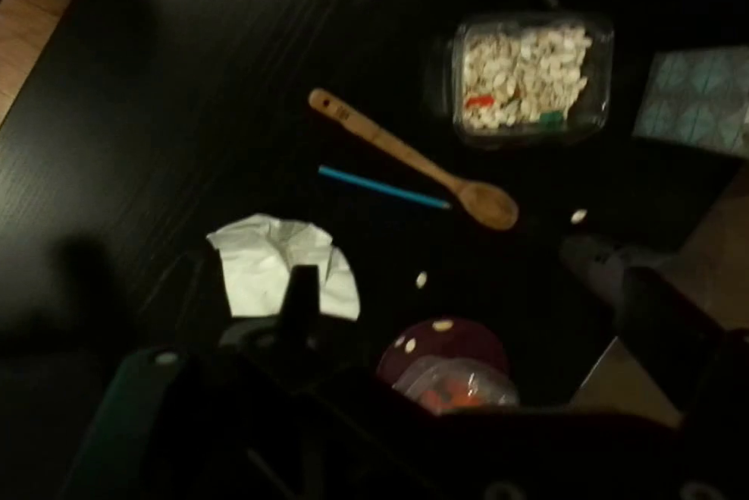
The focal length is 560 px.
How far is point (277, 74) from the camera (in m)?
0.62
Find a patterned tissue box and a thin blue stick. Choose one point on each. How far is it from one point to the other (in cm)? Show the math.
Patterned tissue box: pixel (705, 98), depth ≈ 61.2 cm
Thin blue stick: pixel (384, 187), depth ≈ 67.1 cm
Offset across the image ≈ 36.2 cm
Depth offset = 67.1 - 61.2 = 5.9 cm
Total distance = √(offset across the image² + depth offset²) = √(36.2² + 5.9²) = 36.7 cm
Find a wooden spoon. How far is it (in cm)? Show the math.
Pixel: (402, 153)
Opposite edges: (308, 104), (516, 220)
Span in pixels = √((516 - 308)² + (220 - 104)²) = 238 px
Physical span ≈ 30.1 cm
Distance from the camera = focal length × physical span / span in pixels = 560 × 30.1 / 238 = 70.8 cm
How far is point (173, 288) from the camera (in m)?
0.65
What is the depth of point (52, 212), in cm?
60.8
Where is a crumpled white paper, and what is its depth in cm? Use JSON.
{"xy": [254, 272], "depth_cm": 66.1}
